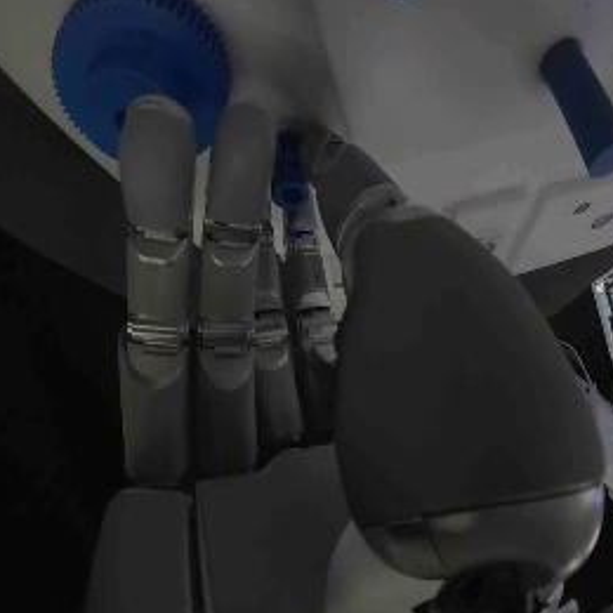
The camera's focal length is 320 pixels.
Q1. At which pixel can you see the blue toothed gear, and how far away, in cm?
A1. [137, 60], 7.2 cm

